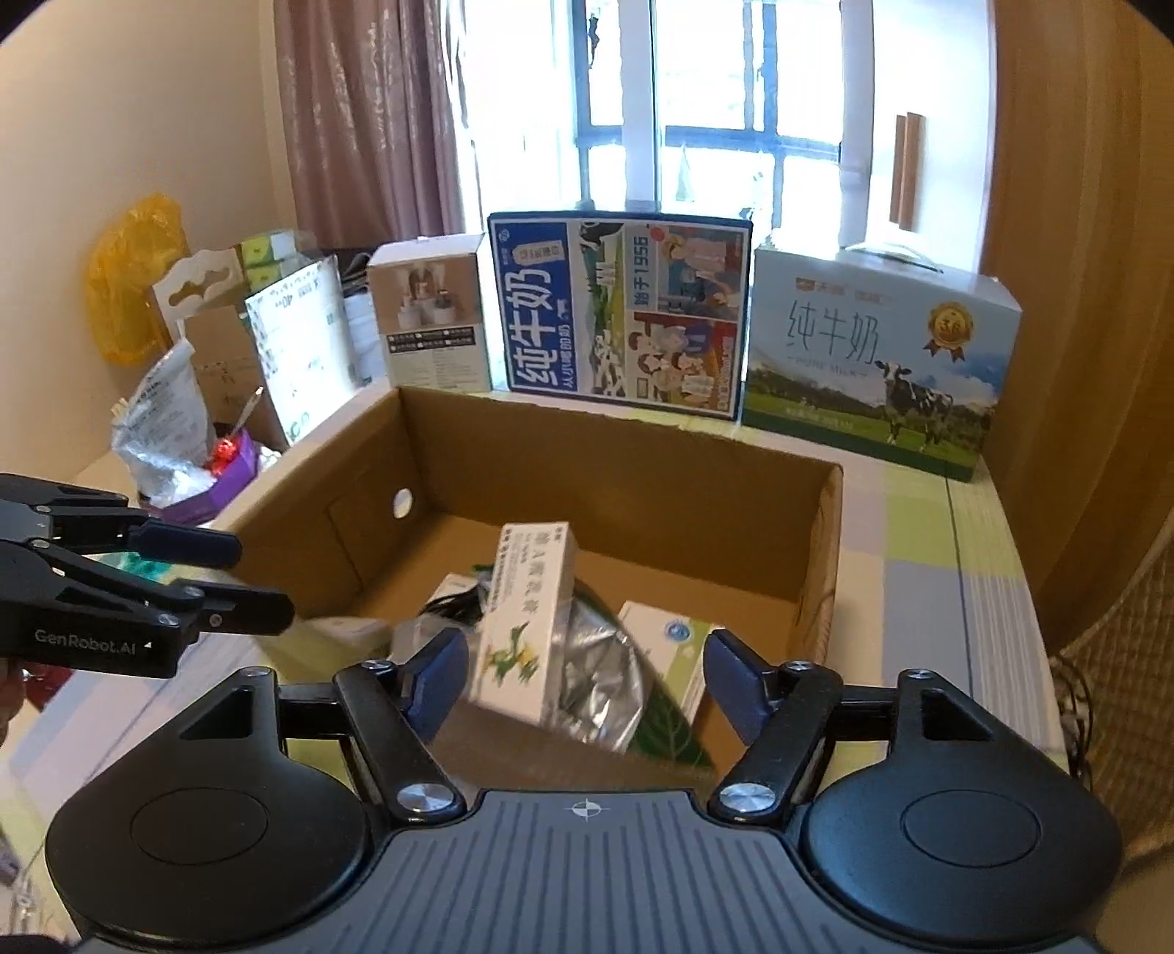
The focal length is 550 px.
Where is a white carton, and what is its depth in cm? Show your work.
Location: (525, 624)
Edge pixels: (486, 613), (567, 626)
Span in the image = √((567 − 486)² + (626 − 613)²) = 82 px
True span ≈ 4.3 cm
Distance from the camera = focal length × true span ÷ span in the image = 550 × 4.3 ÷ 82 = 28.8 cm
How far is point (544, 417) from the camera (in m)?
0.37
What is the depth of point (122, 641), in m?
0.12
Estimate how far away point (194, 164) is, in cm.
118.4
